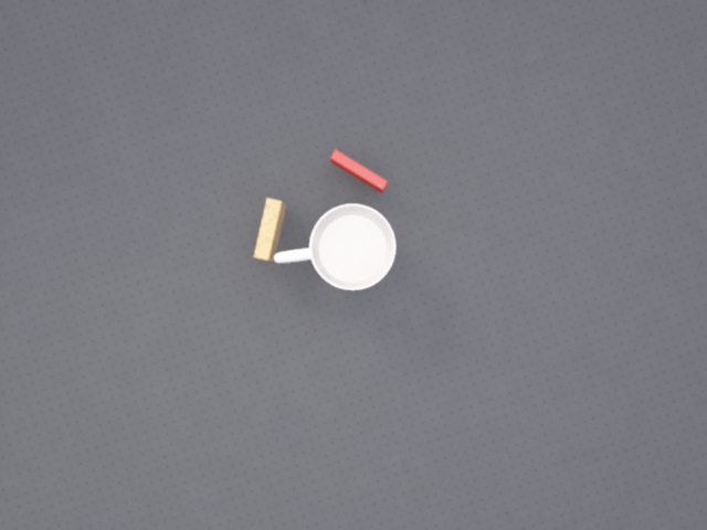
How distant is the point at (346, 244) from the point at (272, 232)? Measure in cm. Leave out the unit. 8
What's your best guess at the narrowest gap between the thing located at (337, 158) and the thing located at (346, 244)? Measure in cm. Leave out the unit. 3
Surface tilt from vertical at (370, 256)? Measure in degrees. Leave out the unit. 90
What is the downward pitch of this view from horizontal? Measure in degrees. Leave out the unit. 90
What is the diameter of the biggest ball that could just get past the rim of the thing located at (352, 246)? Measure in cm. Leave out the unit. 8
